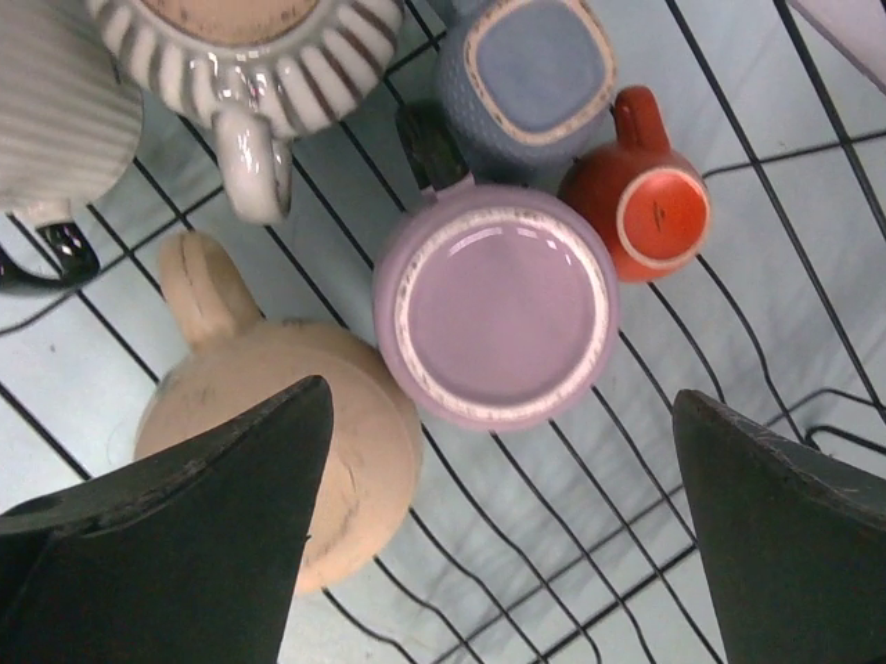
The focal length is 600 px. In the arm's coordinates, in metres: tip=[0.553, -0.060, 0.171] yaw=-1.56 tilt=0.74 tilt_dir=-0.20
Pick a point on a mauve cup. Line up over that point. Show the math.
Mauve cup: at (496, 275)
Going straight down, the gripper lands at: (473, 365)
Error right in the image: about 0.008 m
Error up in the image: about 0.029 m
Image right, in the arm's axes = (cos(yaw), sin(yaw)) = (cos(-1.56), sin(-1.56)) = (0.011, -1.000)
Image up, in the arm's axes = (-sin(yaw), cos(yaw)) = (1.000, 0.011)
Move = error right * image right + error up * image up = 0.008 * (0.011, -1.000) + 0.029 * (1.000, 0.011) = (0.029, -0.008) m
Target = tip + move = (0.553, -0.060) + (0.029, -0.008) = (0.582, -0.068) m
Length of the move = sqrt(0.029^2 + (-0.008)^2) = 0.030 m
Lined up already (within 0.02 m)? 0.030 >= 0.02, so no
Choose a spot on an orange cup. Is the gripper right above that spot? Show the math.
Orange cup: at (634, 190)
Going straight down, the gripper lands at: (473, 365)
Error right in the image: about 0.065 m
Error up in the image: about 0.059 m
Image right, in the arm's axes = (cos(yaw), sin(yaw)) = (cos(-1.56), sin(-1.56)) = (0.011, -1.000)
Image up, in the arm's axes = (-sin(yaw), cos(yaw)) = (1.000, 0.011)
Move = error right * image right + error up * image up = 0.065 * (0.011, -1.000) + 0.059 * (1.000, 0.011) = (0.060, -0.064) m
Target = tip + move = (0.553, -0.060) + (0.060, -0.064) = (0.613, -0.124) m
Length of the move = sqrt(0.060^2 + (-0.064)^2) = 0.088 m
Lined up (within 0.02 m)? 0.088 >= 0.02, so no
